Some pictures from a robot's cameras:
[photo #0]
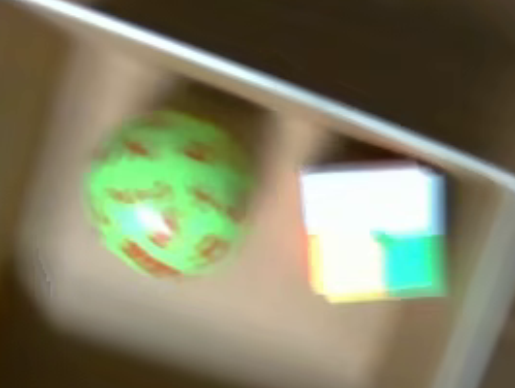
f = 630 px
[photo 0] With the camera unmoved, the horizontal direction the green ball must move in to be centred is right.
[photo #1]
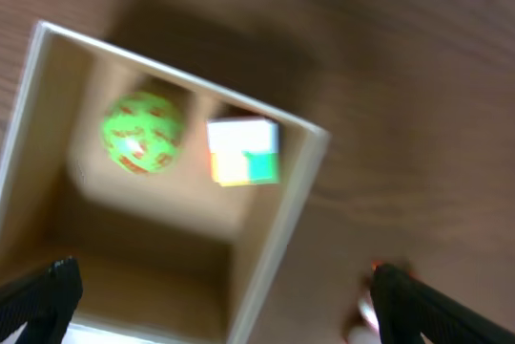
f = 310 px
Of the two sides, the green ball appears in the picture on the left.
